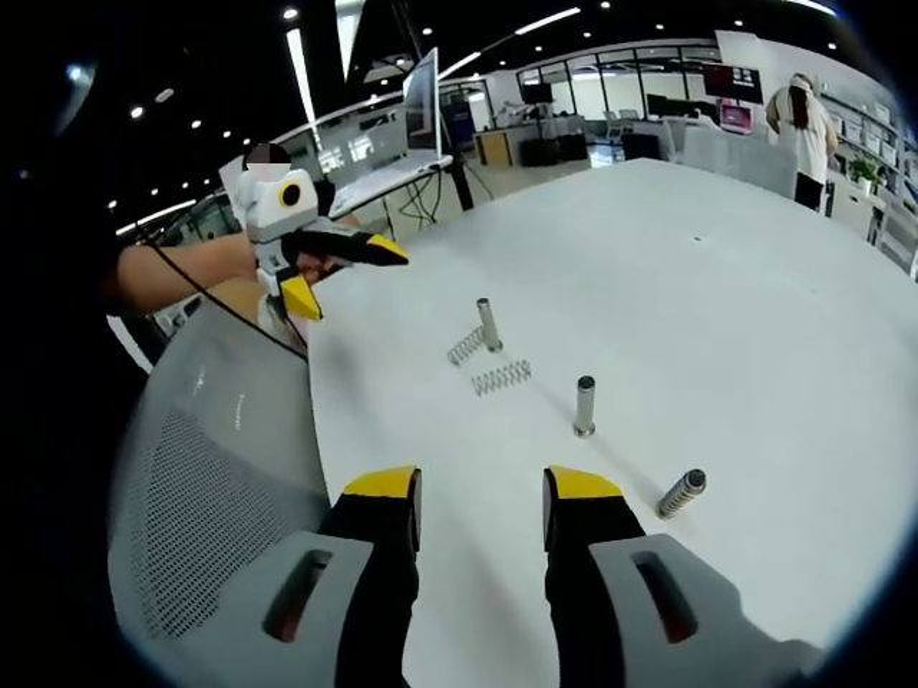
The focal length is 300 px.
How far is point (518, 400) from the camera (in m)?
0.252
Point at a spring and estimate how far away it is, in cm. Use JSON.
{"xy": [485, 383], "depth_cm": 27.5}
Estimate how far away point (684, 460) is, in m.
0.166
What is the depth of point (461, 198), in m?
0.775
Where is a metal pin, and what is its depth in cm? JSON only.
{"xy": [584, 429], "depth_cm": 20.5}
